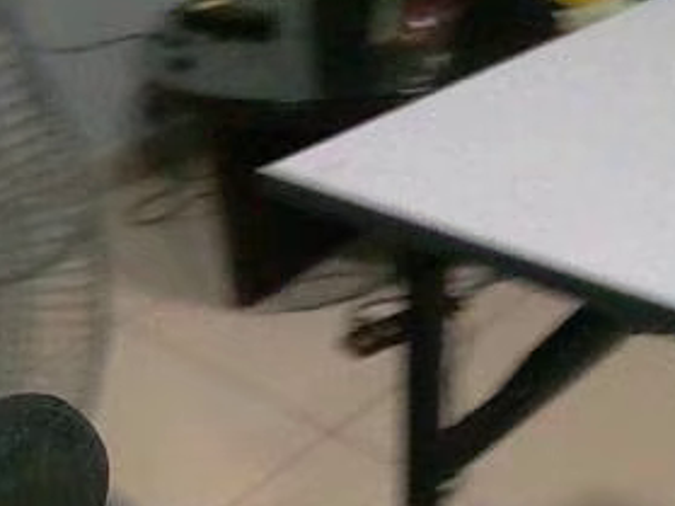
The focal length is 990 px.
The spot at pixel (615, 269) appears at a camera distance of 0.45m.
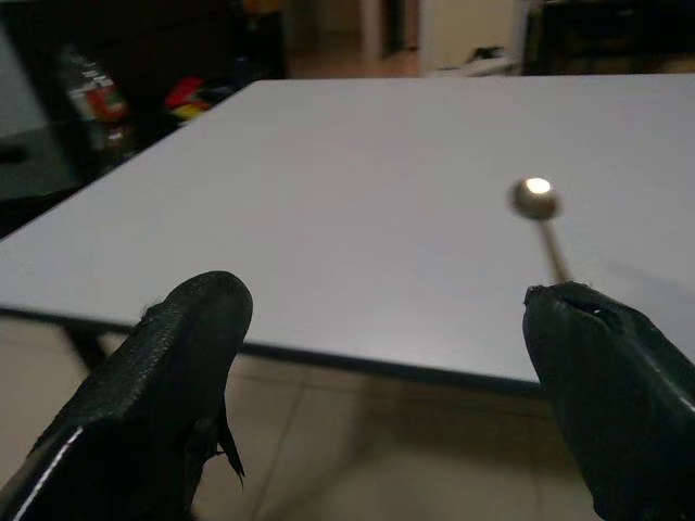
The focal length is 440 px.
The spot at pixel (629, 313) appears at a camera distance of 0.07m.
